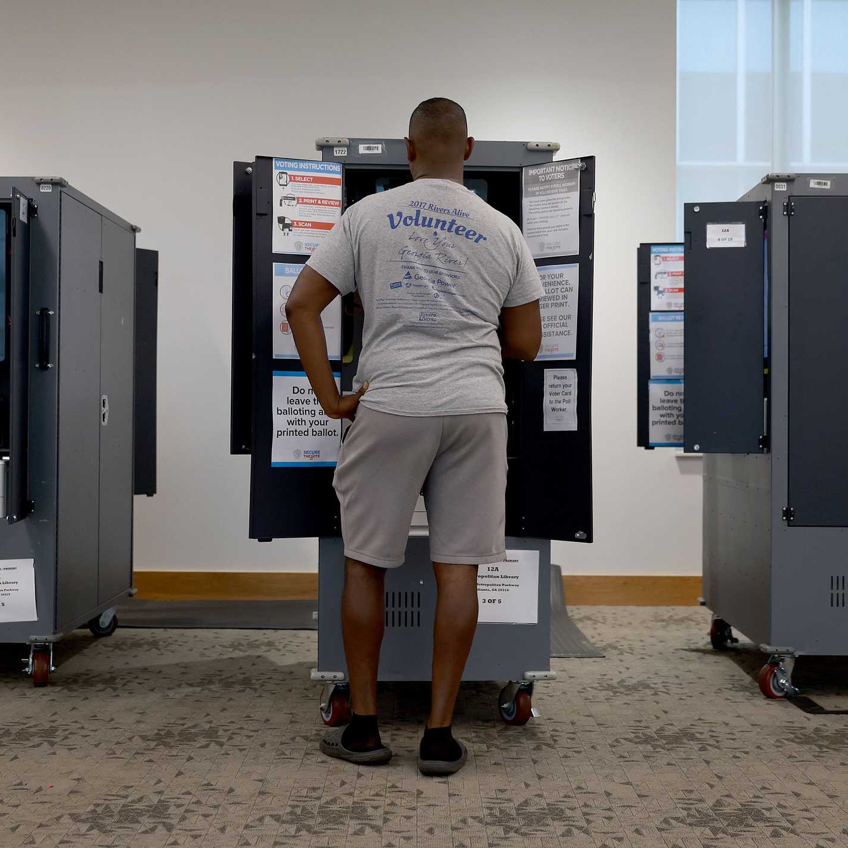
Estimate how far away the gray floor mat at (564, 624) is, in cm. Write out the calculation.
Edge pixels: (557, 565), (556, 657)
Real size ~ 38.2 cm
Size in pixels = sqrt((557 - 556)**2 + (657 - 565)**2) = 92 px
Focal length ~ 880 px
Distance = focal length * real size / size in pixels = 880 * 38.2 / 92 = 365.4 cm
